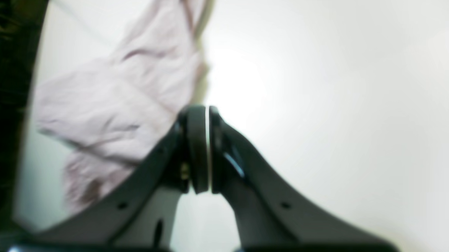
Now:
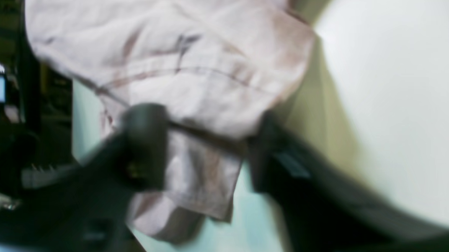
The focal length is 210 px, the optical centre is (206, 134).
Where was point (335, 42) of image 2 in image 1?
hidden
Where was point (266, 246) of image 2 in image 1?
[196, 228]
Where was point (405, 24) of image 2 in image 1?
[234, 114]
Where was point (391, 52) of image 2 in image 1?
[231, 124]
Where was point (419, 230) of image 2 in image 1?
on the gripper
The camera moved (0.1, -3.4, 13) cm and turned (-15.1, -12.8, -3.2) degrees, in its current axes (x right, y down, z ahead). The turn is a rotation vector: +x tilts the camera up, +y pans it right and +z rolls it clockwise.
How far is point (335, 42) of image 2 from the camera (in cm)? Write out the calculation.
Same point in image 1: hidden, so can't triangulate
Depth by eye ≈ 11.2 cm
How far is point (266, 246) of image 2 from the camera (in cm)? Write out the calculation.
Same point in image 1: (196, 228)
Lens distortion: small
Corrected for the turn = (196, 228) rotated by (15.1, 12.8, 3.2) degrees = (239, 168)
Disparity in y = 168 - 246 = -78 px
Pixels from centre = 168 - 134 = 34 px
Depth = (focal length · move down - pixels from centre · move ahead) / disparity = (210 · (-3.4) - 34 · 13) / (-78) = (-714 - 442) / (-78) = -1156 / (-78) = 14.8 cm
